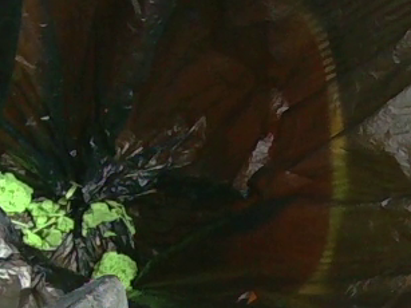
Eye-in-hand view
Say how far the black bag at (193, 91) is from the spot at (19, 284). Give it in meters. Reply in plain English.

It's about 0.311 m.

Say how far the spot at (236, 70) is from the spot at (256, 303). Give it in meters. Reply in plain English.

It's about 0.185 m.

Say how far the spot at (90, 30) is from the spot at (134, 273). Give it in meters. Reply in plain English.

It's about 0.200 m.

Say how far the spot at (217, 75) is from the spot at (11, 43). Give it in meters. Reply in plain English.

It's about 0.169 m.

